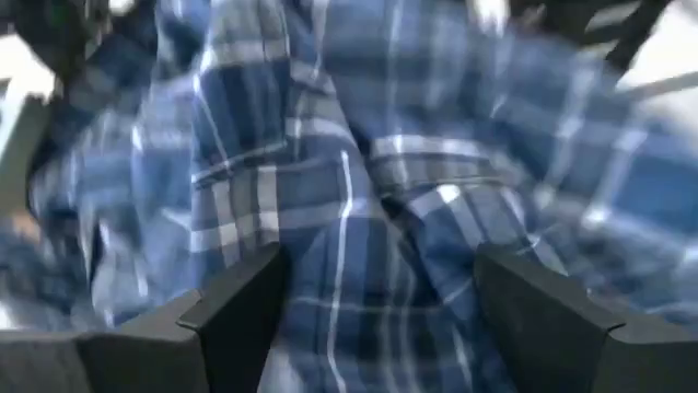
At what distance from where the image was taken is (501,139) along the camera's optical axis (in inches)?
4.90

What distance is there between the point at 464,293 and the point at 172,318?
0.252 feet

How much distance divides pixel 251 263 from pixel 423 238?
50mm

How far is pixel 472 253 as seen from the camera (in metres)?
0.105

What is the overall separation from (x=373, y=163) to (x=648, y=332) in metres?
0.079

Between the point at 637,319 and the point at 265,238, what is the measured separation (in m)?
0.088

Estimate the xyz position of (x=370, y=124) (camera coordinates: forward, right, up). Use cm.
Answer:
(11.9, 0.7, 2.4)

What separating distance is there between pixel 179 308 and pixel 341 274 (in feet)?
0.146

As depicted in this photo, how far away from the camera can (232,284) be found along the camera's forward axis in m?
0.075

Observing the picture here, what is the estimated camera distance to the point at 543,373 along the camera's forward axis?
72mm

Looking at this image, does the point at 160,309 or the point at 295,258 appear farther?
the point at 295,258

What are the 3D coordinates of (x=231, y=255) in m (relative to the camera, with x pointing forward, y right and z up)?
(0.101, -0.033, -0.017)

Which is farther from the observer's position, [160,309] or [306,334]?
[306,334]

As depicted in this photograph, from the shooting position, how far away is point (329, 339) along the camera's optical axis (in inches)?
3.80

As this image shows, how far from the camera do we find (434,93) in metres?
0.122

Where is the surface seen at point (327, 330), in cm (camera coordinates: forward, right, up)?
(9.7, -0.6, -3.7)

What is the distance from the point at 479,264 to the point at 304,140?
63mm

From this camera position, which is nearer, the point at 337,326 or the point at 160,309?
the point at 160,309

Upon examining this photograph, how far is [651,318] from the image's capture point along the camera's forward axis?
63 mm

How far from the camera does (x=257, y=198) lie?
4.21 inches

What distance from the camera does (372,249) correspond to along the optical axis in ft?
0.326
